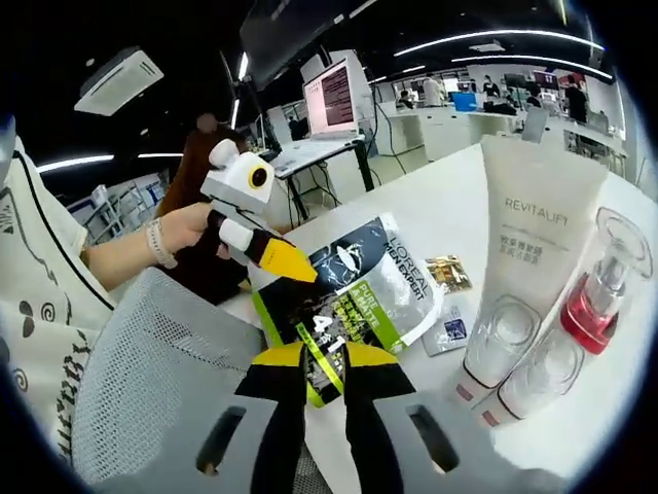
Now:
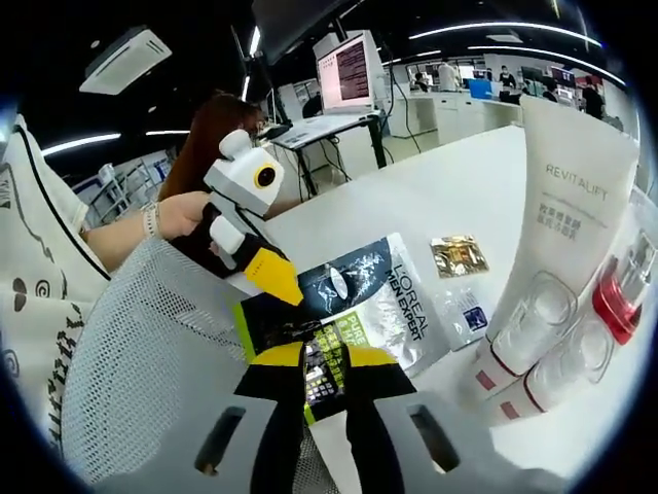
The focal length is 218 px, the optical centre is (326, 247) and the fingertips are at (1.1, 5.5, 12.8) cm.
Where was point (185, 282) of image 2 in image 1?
[183, 310]
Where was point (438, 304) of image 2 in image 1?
[423, 320]
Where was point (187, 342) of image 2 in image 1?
[188, 366]
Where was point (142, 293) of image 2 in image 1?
[144, 322]
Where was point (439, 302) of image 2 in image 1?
[424, 318]
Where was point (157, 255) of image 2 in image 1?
[156, 287]
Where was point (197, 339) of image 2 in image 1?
[197, 363]
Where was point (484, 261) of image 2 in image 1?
[467, 280]
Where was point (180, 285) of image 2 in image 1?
[179, 313]
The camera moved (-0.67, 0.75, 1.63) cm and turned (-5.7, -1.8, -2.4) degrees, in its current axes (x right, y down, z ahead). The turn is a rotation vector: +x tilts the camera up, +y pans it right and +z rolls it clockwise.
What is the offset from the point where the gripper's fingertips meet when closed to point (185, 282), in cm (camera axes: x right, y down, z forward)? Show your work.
In image 1: (183, 310)
Lens distortion: too large to triangulate
Depth by eye ≈ 19.4 cm
Right of the camera ≈ -14.9 cm
Down from the camera ≈ 3.7 cm
Offset = (right, down, depth) − fingertips = (-14.9, 3.7, 19.4) − (1.1, 5.5, 12.8) = (-16.0, -1.8, 6.6) cm
Would closing now pinch that exact spot? no
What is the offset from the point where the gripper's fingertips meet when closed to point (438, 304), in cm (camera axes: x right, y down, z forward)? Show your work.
In image 1: (423, 320)
Lens distortion: too large to triangulate
Depth by eye ≈ 19.0 cm
Right of the camera ≈ 11.1 cm
Down from the camera ≈ 5.6 cm
Offset = (right, down, depth) − fingertips = (11.1, 5.6, 19.0) − (1.1, 5.5, 12.8) = (10.0, 0.1, 6.2) cm
Would closing now pinch that exact spot? no
